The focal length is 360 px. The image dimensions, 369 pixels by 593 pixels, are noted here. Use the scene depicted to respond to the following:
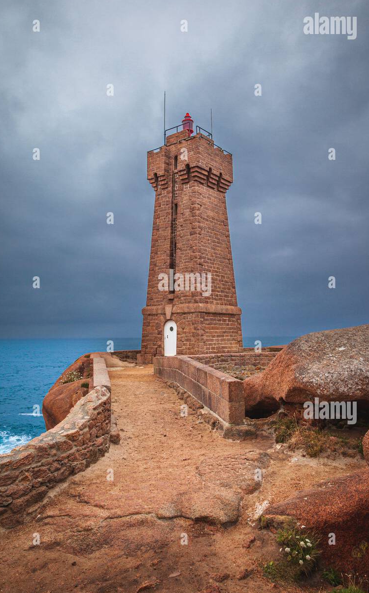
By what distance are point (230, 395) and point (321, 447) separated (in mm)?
2125

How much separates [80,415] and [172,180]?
16703 millimetres

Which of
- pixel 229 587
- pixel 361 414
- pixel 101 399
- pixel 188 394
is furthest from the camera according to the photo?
pixel 188 394

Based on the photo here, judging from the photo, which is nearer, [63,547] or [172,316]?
[63,547]

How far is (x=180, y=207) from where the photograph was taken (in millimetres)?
19443

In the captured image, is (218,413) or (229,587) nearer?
(229,587)

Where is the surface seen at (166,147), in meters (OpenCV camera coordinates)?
(-1.03, -8.40, 20.43)

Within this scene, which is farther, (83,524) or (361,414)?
(361,414)

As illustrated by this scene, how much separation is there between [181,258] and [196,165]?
489 centimetres

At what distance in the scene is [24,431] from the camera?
34.6 metres

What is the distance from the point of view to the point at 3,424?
38.2 meters

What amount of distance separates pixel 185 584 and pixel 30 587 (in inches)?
55.4

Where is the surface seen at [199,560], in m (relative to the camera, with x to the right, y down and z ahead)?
(0.14, 2.56, 3.41)

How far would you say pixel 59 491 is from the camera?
4.89m

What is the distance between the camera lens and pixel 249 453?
573 centimetres

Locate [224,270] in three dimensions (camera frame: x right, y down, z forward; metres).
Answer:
(2.17, -1.41, 19.56)

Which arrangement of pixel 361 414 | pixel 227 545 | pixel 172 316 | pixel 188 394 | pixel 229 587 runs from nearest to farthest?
pixel 229 587 → pixel 227 545 → pixel 361 414 → pixel 188 394 → pixel 172 316

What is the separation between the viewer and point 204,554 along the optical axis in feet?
11.5

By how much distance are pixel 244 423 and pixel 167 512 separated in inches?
126

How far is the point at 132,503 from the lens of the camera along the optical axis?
441cm

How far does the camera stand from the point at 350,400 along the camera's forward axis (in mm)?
5331

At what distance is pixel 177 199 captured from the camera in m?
19.9

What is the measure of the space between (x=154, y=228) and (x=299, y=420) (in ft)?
53.2
